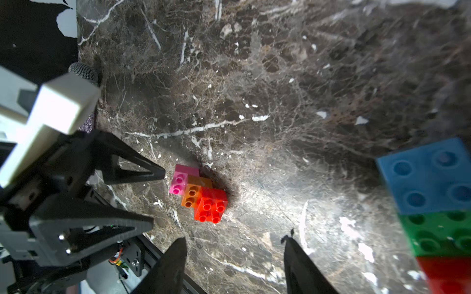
Report the lego seen at (425, 173)'s offset above or below the gripper's aim line in the gripper's frame. [millimetres] Leave out the unit. Use signs: + is down.
-39
How far must I translate sideways so my jaws align with the lego seen at (425, 173) in millimetres? Leave out the unit. Positive means left.
-101
